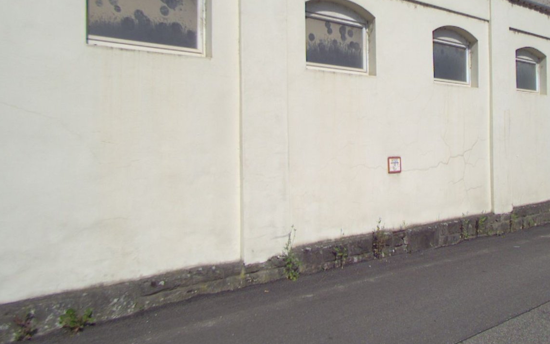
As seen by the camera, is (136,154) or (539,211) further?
(539,211)

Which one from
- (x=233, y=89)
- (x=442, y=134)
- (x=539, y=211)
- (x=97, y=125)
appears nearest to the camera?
(x=97, y=125)

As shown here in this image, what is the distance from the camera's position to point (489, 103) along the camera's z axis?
24.8 feet

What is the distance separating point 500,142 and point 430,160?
1763 mm

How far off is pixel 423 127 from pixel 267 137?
8.85 ft

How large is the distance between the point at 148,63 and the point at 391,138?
3.35m

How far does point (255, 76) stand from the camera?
16.7 feet

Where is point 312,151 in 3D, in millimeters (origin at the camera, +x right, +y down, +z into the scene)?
(451, -234, 5614)

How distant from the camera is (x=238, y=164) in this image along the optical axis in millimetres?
5072

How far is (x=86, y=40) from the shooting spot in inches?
171

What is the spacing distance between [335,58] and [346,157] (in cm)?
121

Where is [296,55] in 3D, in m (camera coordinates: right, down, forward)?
(0.25, -1.29, 5.44)

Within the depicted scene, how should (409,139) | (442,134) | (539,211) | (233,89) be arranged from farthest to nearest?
(539,211) → (442,134) → (409,139) → (233,89)

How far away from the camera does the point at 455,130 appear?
712cm

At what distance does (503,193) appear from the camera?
25.4 ft

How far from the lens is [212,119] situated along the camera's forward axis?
4874mm

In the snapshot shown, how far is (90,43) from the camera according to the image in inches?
166

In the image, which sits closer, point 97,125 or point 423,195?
point 97,125

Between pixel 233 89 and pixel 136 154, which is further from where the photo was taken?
pixel 233 89

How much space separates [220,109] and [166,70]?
642mm

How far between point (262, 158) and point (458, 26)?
420 centimetres

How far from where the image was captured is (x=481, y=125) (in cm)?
749

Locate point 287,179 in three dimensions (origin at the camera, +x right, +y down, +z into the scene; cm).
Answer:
(14, 8, 535)
